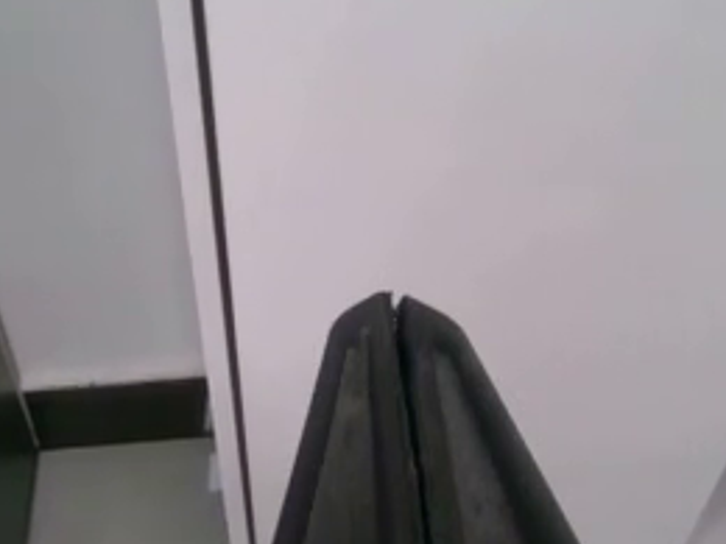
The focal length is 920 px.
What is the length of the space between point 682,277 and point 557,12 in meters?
0.129

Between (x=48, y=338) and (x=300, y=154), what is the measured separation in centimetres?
45.3

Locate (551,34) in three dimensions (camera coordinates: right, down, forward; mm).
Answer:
(56, -70, 281)

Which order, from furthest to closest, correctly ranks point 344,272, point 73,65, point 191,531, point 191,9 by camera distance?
point 191,531 > point 73,65 > point 344,272 > point 191,9

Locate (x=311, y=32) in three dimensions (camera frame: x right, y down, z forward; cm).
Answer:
(-1.5, -6.8, 26.7)

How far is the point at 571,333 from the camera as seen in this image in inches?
14.39

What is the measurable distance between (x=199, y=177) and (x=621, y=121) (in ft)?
0.450

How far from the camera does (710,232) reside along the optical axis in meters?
0.344

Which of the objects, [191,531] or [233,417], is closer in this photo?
[233,417]

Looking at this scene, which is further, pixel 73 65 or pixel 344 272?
pixel 73 65

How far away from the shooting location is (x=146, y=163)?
595mm

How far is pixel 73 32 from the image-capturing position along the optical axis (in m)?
0.534

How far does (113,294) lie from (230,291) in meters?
0.375

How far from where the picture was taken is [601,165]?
31.5cm

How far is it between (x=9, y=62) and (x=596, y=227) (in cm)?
37.4

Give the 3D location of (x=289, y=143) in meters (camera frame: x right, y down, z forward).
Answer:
(-0.023, -0.039, 0.288)

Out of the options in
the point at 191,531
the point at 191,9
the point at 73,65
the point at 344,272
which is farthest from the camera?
the point at 191,531

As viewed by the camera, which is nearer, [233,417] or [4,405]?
[233,417]

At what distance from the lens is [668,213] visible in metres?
0.334

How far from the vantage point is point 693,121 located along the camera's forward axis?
1.017 ft

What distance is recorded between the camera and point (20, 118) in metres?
0.563

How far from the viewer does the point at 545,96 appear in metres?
0.294

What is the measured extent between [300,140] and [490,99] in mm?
60
